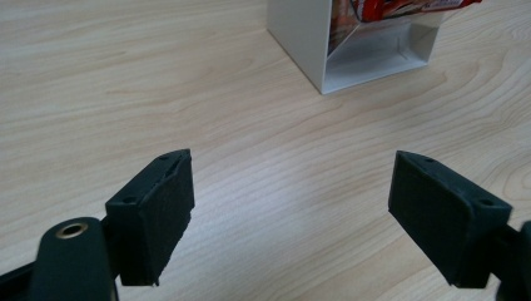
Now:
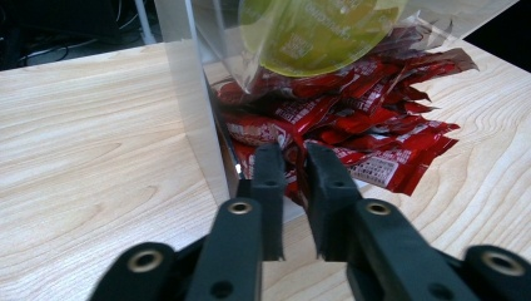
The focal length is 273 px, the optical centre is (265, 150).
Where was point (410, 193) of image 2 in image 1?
[481, 0]
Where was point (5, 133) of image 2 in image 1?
[122, 22]
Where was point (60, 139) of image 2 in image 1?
[166, 27]
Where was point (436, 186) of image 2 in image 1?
[475, 71]
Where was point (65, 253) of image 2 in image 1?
[196, 92]
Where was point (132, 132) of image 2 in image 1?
[222, 25]
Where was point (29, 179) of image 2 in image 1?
[152, 50]
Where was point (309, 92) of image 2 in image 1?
out of view
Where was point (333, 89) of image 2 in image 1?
out of view
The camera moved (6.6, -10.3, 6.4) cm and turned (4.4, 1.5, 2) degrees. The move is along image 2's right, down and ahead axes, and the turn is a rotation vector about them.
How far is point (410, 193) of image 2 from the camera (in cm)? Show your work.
Same point in image 1: (481, 0)
Lens distortion: small
Corrected for the turn = (481, 0) rotated by (-4.4, -1.5, -2) degrees = (457, 22)
Disparity in y = 22 - 193 = -171 px
Pixels from centre = 22 - 150 = -128 px
Depth = (focal length × move down - pixels from centre × move ahead) / disparity = (273 × (-10.3) - (-128) × 6.4) / (-171) = (-2811.9 - (-819.2)) / (-171) = -1992.7 / (-171) = 11.7 cm
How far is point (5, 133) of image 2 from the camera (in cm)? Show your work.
Same point in image 1: (122, 22)
Lens distortion: small
Corrected for the turn = (122, 22) rotated by (-4.4, -1.5, -2) degrees = (114, 50)
Disparity in x = 114 - 5 = 109 px
Pixels from centre = 114 - 265 = -151 px
Depth = (focal length × move right - pixels from centre × move ahead) / disparity = (273 × 6.6 - (-151) × 6.4) / 109 = (1801.8 - (-966.4)) / 109 = 2768.2 / 109 = 25.4 cm
